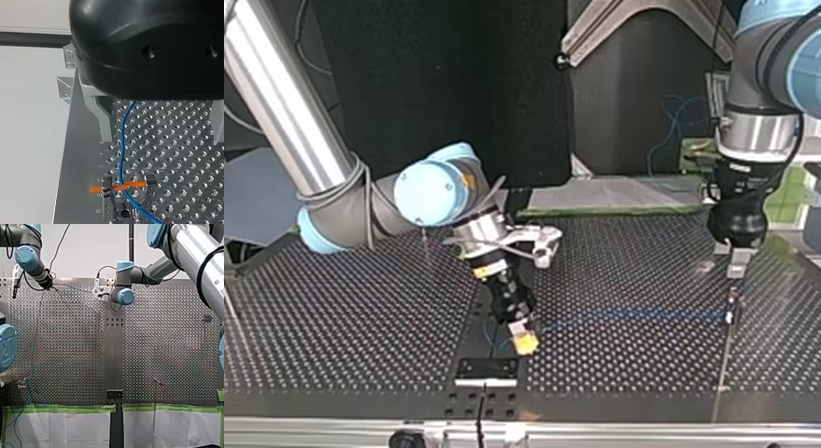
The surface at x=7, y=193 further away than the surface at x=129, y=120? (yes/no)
No
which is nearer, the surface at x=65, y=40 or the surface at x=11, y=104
The surface at x=11, y=104
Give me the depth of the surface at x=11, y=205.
13.5 inches
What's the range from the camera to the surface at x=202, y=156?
15.1 inches
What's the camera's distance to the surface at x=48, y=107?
18.5 inches
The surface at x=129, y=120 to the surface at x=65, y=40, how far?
11.3 inches
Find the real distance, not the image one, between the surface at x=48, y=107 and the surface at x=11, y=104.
2.4 inches
